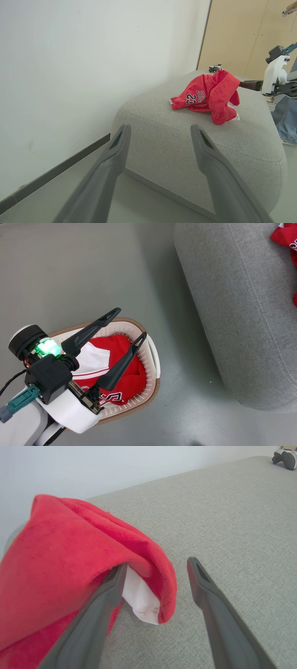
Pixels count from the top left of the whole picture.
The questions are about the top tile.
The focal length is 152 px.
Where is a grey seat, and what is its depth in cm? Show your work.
Location: (183, 136)
Edges: (119, 109), (286, 171)
Apparent span = √((286 - 119)² + (171 - 109)²) = 178 px
Physical span ≈ 52.8 cm
Distance from the camera = focal length · physical span / apparent span = 152 · 52.8 / 178 = 45.1 cm
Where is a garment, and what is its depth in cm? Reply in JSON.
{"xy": [210, 95], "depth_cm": 42.3}
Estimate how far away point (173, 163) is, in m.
0.46
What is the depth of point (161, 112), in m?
0.50
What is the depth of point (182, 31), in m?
1.33
